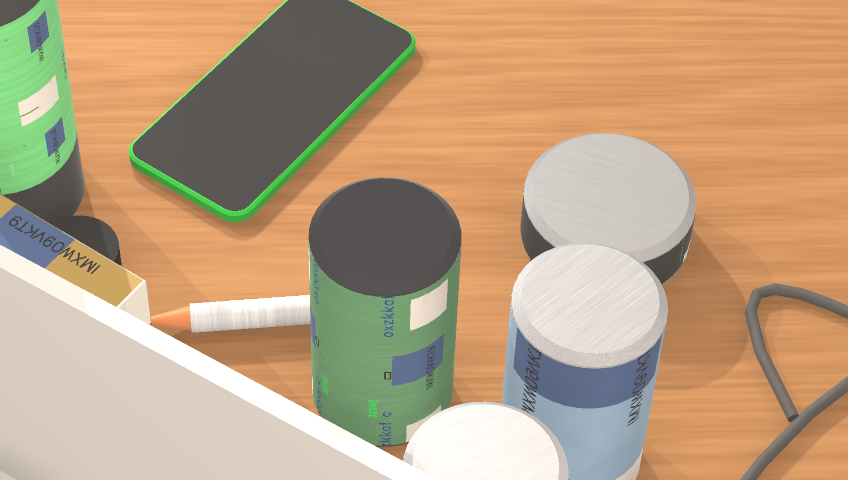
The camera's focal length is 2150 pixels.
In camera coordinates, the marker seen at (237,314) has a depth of 1.03 m.
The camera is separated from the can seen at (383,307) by 0.91 m.
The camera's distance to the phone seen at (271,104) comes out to 1.12 m.
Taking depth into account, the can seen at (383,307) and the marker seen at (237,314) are 0.14 m apart.
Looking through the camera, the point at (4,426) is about 0.95 m away.
